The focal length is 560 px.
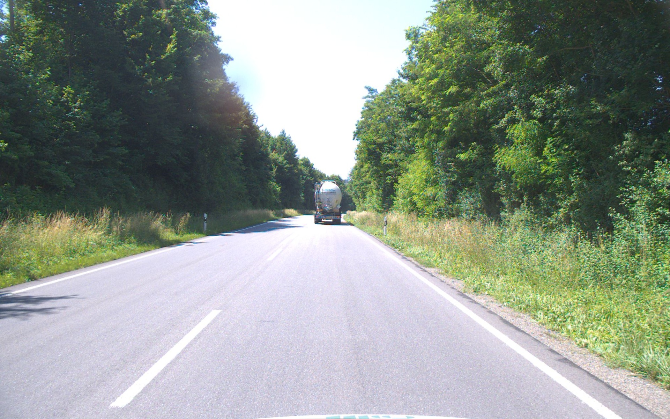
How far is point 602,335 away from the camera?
22.7ft

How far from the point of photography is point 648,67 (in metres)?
12.5

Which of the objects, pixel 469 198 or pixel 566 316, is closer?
pixel 566 316

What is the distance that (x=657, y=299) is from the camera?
754cm

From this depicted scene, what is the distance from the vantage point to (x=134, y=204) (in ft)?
105

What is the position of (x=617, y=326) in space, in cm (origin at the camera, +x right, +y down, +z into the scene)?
(357, 148, 727)

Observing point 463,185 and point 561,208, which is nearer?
point 561,208

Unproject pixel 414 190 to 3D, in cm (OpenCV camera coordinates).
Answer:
(523, -107, 3987)

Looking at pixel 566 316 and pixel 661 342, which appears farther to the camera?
pixel 566 316

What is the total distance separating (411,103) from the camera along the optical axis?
36093mm

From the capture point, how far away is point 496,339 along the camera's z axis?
6704mm

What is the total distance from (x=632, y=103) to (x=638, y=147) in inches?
39.7

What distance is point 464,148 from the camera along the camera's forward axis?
30.8 meters

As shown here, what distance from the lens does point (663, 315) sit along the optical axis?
269 inches

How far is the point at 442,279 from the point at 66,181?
663 inches

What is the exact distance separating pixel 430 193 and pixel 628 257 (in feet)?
78.3

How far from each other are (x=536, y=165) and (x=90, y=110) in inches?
808

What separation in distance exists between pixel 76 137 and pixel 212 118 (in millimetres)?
14236

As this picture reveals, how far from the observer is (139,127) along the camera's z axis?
37.0 metres

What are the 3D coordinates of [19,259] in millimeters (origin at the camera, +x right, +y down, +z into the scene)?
(-7496, 1179, 13132)

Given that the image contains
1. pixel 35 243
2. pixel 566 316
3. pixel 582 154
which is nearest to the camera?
pixel 566 316

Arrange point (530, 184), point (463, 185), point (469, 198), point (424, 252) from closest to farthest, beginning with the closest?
point (424, 252)
point (530, 184)
point (469, 198)
point (463, 185)

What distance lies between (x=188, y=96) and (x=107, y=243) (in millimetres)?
20955
